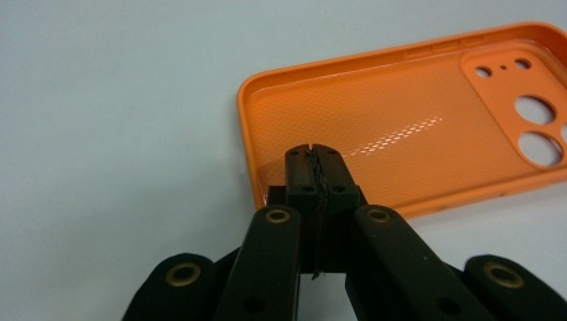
Relative to the camera, the point at x=467, y=62 sits at a depth of 138 millimetres.
The range from the camera to the point at x=214, y=42 is 154 millimetres.
As far as I can tell, the point at x=40, y=220 is 109 millimetres from the camera.
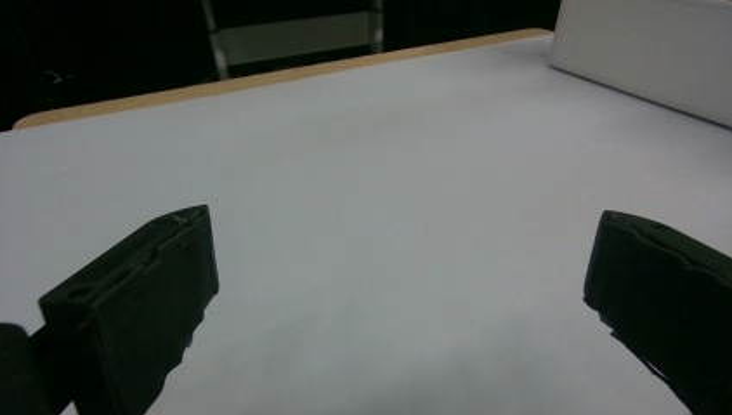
Relative to the camera, the point at x=143, y=344 sits at a depth of 64 millimetres.
The range from the camera to the point at x=89, y=171 is 285 millimetres.
As far as I can tell, the point at x=219, y=395 is 154 millimetres from the camera.
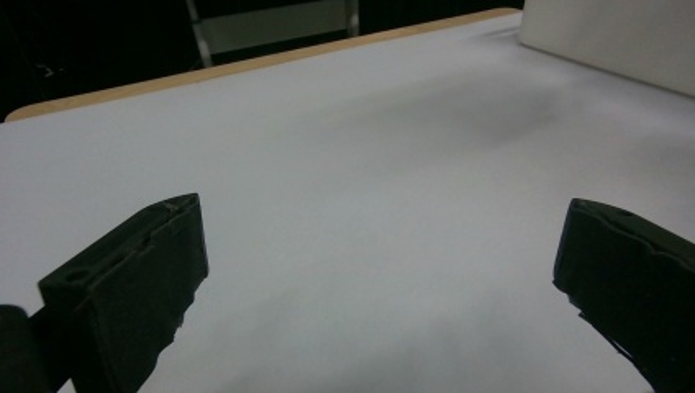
Relative to the camera, the point at x=566, y=171 sits at a depth of 251 millimetres.
The range from the camera to the point at x=331, y=85 is 377 millimetres.
As far as I can tell, the point at x=35, y=341 is 50 millimetres from the camera.
